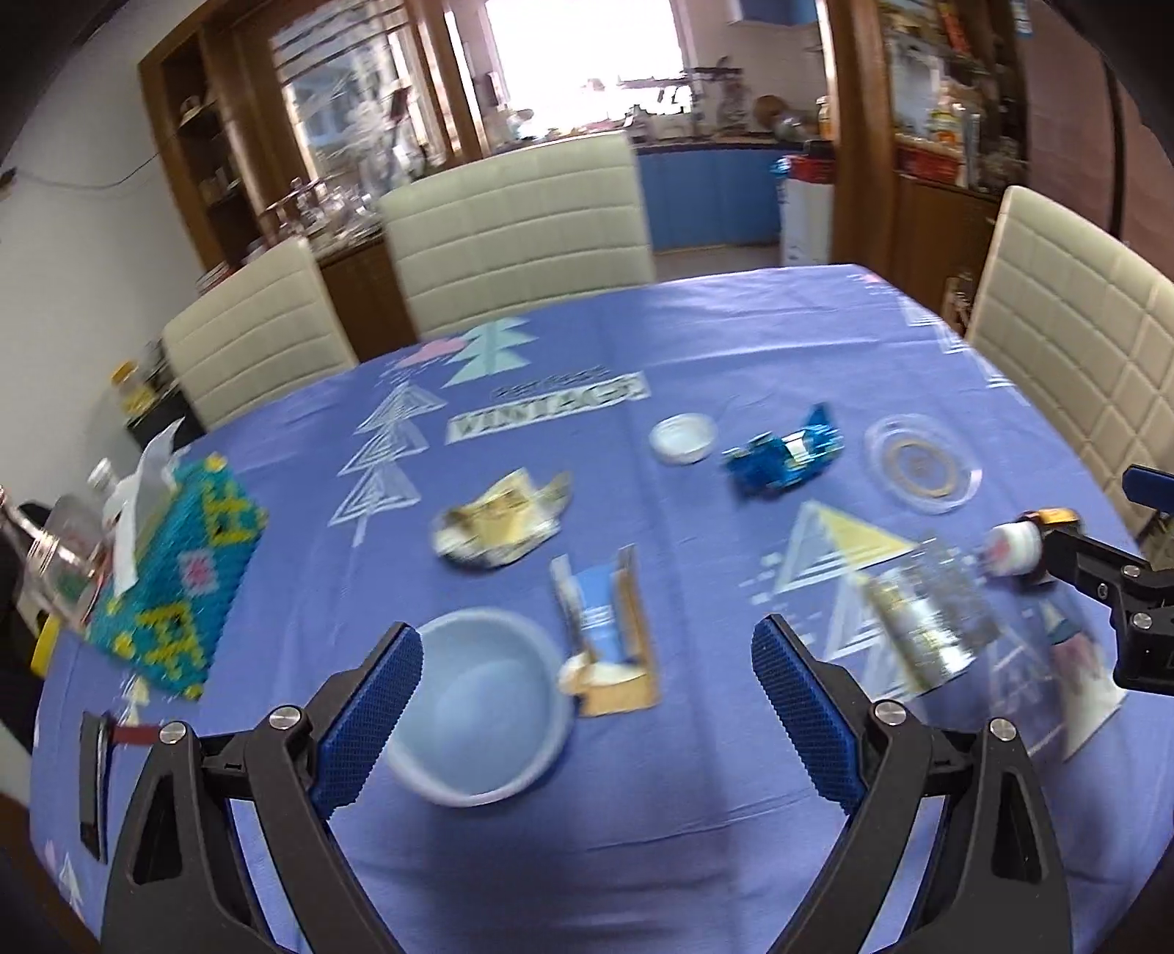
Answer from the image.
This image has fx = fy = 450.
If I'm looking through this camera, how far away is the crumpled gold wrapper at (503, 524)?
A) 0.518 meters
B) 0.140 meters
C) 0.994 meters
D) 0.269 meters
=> D
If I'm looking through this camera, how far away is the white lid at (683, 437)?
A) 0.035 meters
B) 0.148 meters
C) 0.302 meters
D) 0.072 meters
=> C
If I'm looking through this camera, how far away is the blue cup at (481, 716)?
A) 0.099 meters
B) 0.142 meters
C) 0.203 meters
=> C
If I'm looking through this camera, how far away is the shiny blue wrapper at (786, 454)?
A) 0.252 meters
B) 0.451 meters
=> A
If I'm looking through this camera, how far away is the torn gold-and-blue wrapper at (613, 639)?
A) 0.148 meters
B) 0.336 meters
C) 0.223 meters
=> C
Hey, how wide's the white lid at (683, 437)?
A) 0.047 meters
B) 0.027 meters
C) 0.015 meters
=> A
